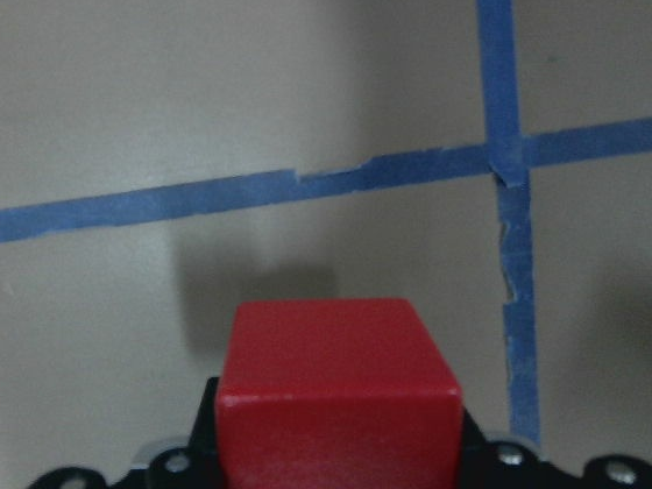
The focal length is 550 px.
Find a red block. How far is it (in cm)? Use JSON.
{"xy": [340, 392], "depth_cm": 11.2}
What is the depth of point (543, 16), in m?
0.154
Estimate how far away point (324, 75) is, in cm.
15.6
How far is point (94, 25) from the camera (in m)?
0.153
